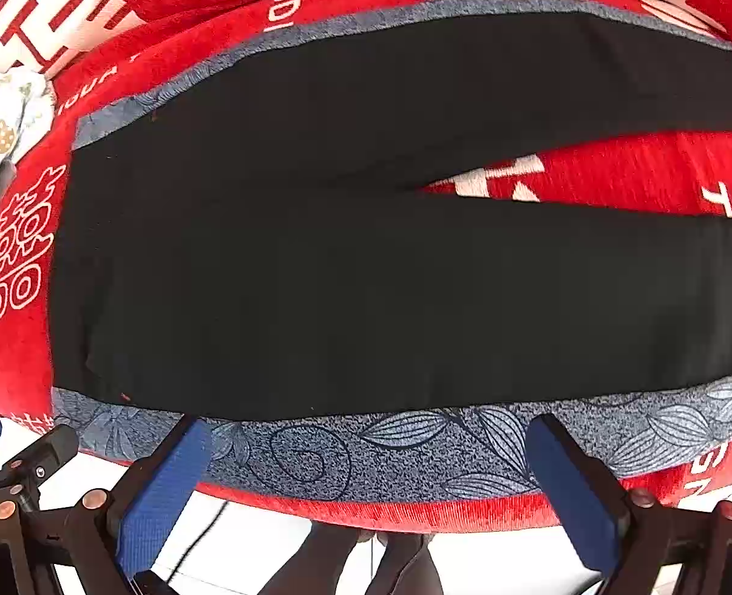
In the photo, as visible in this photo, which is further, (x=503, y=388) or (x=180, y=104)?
(x=180, y=104)

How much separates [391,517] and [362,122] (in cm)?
26.7

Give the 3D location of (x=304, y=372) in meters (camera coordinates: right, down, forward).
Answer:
(-0.035, 0.042, 0.204)

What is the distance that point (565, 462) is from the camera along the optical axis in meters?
0.079

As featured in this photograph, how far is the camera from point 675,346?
6.20 inches

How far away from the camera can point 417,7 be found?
0.237m

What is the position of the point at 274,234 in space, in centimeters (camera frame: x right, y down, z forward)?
(-5.4, -3.7, 21.0)

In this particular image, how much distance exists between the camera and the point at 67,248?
10.82 inches

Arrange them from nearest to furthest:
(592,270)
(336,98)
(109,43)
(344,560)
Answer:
(592,270), (336,98), (109,43), (344,560)

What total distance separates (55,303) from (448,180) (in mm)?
369

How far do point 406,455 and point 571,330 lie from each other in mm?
114

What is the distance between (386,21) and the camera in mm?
239

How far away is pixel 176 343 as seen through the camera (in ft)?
0.736

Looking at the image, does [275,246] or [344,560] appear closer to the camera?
[275,246]

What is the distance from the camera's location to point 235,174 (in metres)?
0.233

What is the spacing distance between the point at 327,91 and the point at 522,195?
0.150 m

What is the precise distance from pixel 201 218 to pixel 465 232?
0.171 meters

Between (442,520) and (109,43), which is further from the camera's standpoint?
(109,43)

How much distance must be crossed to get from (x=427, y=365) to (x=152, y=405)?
0.195 metres

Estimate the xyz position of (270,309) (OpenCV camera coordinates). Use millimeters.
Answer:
(-55, 7, 208)

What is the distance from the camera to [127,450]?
23.6cm

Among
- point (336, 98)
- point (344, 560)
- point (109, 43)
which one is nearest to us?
point (336, 98)

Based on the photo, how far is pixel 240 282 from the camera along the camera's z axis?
21.4cm
